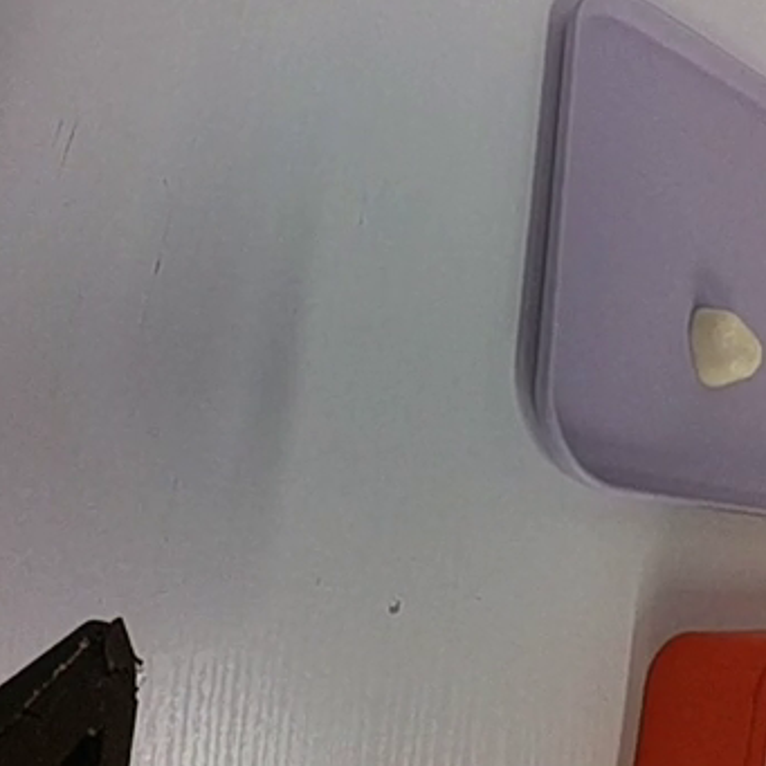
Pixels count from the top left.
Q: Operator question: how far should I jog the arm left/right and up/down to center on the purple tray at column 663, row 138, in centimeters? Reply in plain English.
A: Correction is 9.0 cm to the right and 0.5 cm up.
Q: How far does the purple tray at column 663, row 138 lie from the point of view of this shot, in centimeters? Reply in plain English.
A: Close to 32.9 cm.
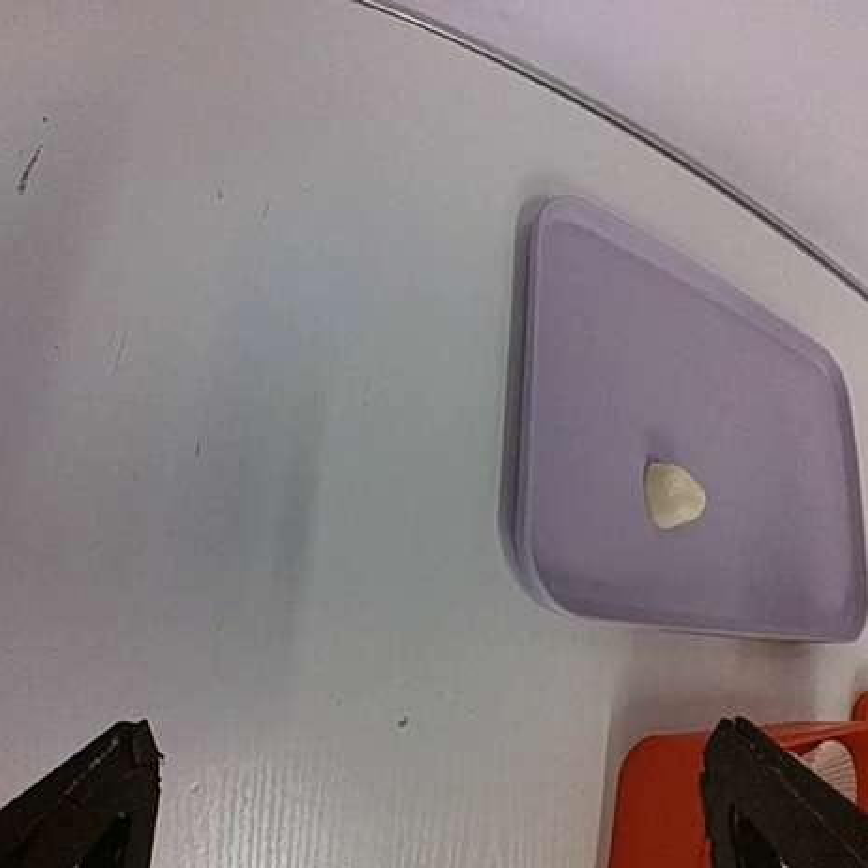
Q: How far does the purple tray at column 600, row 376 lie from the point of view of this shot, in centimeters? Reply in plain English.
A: Close to 30.9 cm.
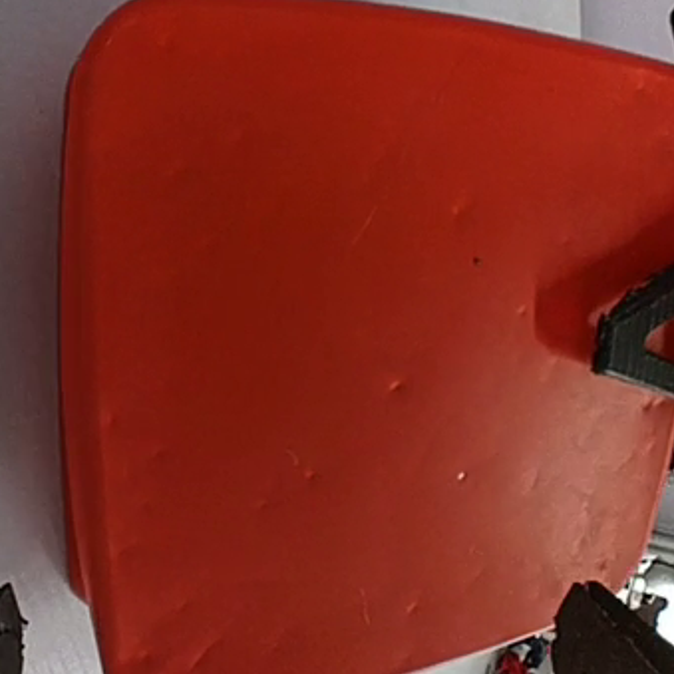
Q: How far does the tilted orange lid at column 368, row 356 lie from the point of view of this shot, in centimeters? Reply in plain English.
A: Close to 15.1 cm.
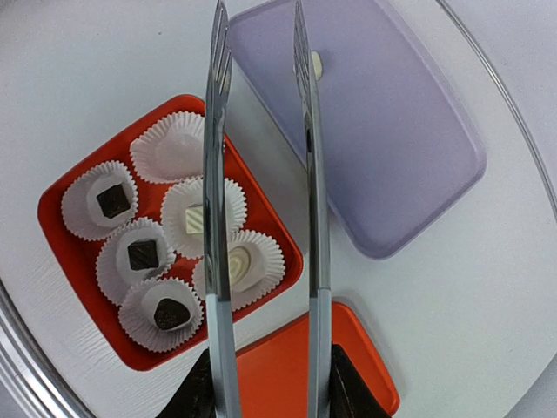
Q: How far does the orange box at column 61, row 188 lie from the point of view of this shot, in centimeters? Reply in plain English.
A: Close to 23.1 cm.
